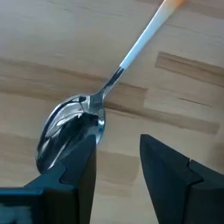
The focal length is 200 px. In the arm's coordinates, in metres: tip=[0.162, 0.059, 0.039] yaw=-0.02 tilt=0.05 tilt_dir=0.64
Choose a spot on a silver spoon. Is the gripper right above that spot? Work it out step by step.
Silver spoon: at (70, 134)
Where the gripper would land: (114, 112)
Error right in the picture ≈ -0.034 m
Error up in the picture ≈ -0.012 m
Picture right, in the arm's axes = (cos(yaw), sin(yaw)) = (cos(-0.02), sin(-0.02)) = (1.000, -0.020)
Picture up, in the arm's axes = (-sin(yaw), cos(yaw)) = (0.020, 1.000)
Move = error right · picture right + error up · picture up = -0.034 · (1.000, -0.020) + (-0.012) · (0.020, 1.000) = (-0.034, -0.011) m
Goal = tip + move = (0.162, 0.059) + (-0.034, -0.011) = (0.128, 0.048) m
Distance to move = √((-0.034)² + (-0.011)²) = 0.036 m
Lined up (within 0.02 m)? 0.036 ≥ 0.02, so no
